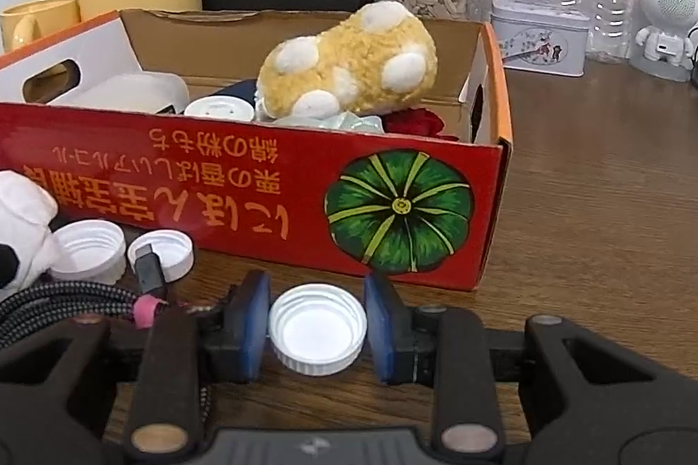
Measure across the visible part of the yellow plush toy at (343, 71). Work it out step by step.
Actual size ≈ 10.0 cm
Edges: (255, 103), (433, 39)
Size in the image = √((433 - 255)² + (103 - 39)²) = 189 px
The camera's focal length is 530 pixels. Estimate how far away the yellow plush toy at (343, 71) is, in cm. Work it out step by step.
Distance from the camera = focal length · actual size / size in the image = 530 · 10.0 / 189 = 28.0 cm
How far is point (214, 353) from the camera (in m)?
0.093
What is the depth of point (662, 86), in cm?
48.3
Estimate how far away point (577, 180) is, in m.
0.304
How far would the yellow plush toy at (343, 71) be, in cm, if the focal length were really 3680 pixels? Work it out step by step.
Distance from the camera = focal length · actual size / size in the image = 3680 · 10.0 / 189 = 194.7 cm
